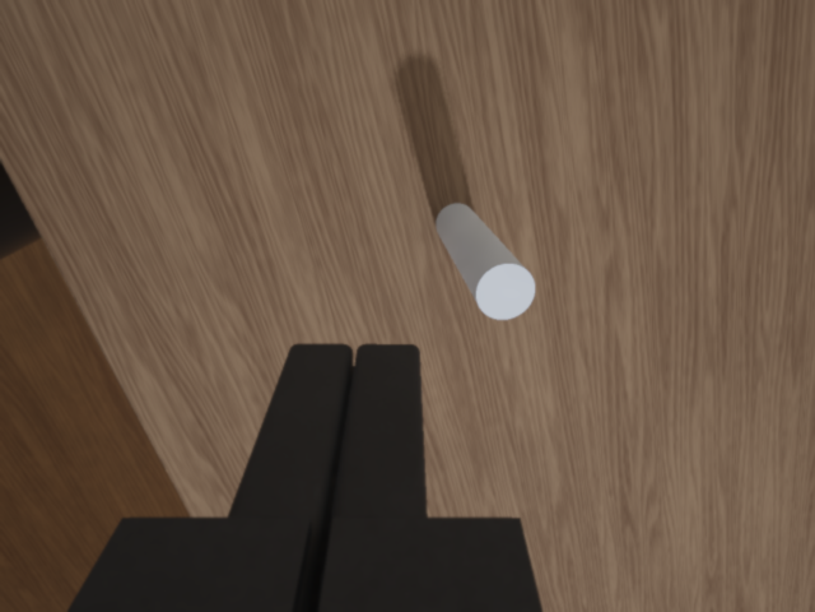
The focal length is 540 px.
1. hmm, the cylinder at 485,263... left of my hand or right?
Right
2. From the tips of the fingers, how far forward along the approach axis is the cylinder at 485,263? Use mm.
67 mm
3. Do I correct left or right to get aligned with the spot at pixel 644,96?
Right
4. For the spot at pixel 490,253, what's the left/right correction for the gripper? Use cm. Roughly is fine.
4 cm right
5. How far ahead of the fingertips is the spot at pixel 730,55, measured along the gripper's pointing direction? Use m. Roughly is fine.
0.16 m
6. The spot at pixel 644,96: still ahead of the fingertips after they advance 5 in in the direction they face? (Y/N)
Y
